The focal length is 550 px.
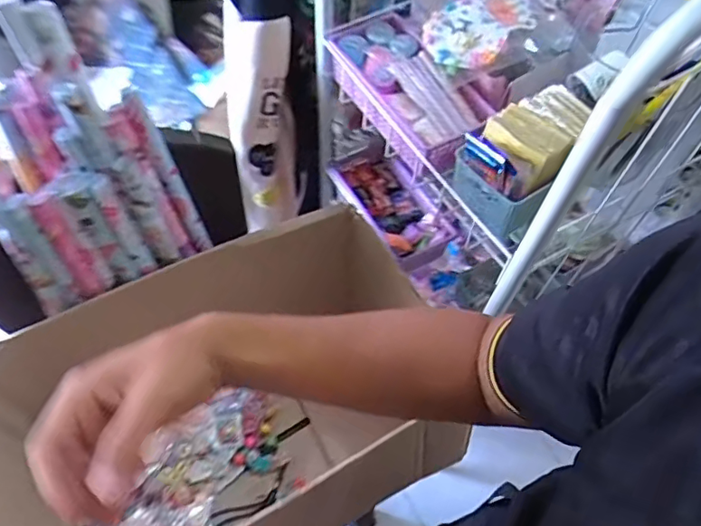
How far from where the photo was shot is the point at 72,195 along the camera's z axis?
24.30 inches

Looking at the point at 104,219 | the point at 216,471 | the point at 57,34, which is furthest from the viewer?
the point at 216,471

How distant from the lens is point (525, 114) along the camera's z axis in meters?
0.643

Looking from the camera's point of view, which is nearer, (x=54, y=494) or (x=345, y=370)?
(x=54, y=494)

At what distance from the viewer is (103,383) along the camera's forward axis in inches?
13.34

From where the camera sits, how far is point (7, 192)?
0.626 m

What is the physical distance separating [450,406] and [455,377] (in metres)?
0.024

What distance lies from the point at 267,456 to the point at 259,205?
0.444 metres

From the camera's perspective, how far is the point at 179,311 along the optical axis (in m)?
0.937

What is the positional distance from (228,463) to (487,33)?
73.5 cm

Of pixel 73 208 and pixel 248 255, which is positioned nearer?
pixel 73 208

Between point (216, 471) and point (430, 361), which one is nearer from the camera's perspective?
point (430, 361)

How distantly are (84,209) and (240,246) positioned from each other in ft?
0.816

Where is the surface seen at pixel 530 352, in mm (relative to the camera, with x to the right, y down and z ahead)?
(105, 53, 319)

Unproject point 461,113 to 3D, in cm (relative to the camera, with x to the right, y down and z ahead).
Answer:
(14.2, -18.9, 71.9)

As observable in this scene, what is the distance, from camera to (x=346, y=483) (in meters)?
0.699

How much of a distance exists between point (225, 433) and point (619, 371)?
76.0cm

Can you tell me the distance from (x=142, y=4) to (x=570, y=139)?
1783mm

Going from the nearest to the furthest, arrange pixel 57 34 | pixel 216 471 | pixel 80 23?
pixel 57 34 → pixel 216 471 → pixel 80 23

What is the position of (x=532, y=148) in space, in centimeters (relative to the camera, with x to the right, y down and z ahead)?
(20.1, -12.5, 62.2)

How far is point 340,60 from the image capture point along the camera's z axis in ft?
2.456

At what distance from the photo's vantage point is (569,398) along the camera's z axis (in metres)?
0.275

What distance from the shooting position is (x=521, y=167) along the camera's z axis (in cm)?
62.7
